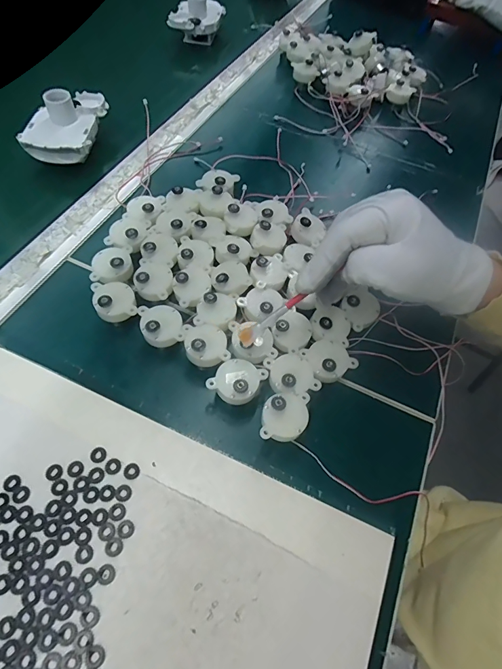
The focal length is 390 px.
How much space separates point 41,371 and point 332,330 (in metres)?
0.23

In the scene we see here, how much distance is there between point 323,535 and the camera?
257 mm

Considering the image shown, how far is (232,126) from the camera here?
0.48 metres

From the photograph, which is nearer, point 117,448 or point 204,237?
point 117,448

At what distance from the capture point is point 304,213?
1.214 ft

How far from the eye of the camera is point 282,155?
45.9 centimetres

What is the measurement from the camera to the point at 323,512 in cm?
26.4

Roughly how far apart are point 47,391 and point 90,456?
6.3 cm

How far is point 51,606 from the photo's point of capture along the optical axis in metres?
0.22

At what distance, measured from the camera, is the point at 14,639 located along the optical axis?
215 mm

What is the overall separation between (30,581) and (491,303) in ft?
1.16

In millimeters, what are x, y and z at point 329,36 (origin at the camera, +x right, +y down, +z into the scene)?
(117, -443, 574)

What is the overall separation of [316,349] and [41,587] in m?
0.23

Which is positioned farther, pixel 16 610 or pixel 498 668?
pixel 16 610

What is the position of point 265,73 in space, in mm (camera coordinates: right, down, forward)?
(22, -396, 586)

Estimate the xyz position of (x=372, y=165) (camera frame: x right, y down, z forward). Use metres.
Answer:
(0.147, -0.203, 0.465)

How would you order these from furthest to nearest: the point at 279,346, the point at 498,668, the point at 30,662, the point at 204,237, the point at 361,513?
the point at 204,237
the point at 279,346
the point at 361,513
the point at 30,662
the point at 498,668

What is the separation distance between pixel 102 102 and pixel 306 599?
51.1 cm

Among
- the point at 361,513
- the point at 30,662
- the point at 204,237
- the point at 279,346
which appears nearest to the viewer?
the point at 30,662

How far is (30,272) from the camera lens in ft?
1.14

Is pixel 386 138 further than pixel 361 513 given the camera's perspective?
Yes

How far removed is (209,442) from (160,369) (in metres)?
0.07

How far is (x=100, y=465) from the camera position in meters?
0.27
